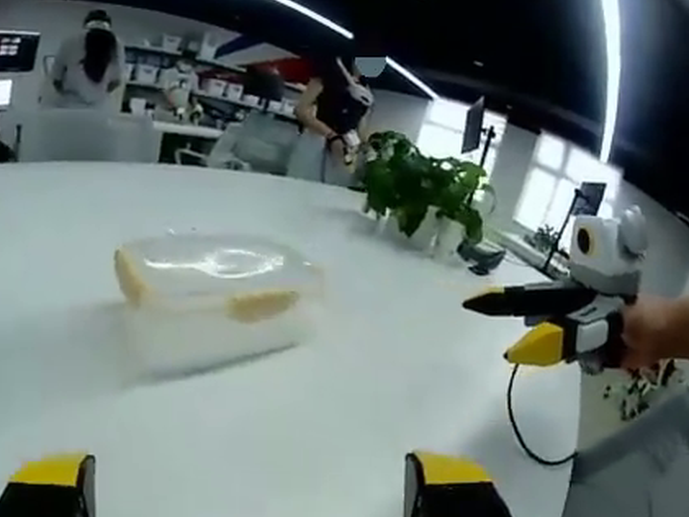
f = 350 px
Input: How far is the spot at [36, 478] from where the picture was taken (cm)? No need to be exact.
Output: 5 cm
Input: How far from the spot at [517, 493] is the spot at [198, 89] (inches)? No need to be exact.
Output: 195 in
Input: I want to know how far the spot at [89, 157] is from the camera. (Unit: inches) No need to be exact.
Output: 31 in
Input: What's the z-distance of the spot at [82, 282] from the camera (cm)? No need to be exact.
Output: 28 cm
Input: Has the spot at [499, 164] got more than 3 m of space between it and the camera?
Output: yes
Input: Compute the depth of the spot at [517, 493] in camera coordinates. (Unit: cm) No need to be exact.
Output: 22 cm
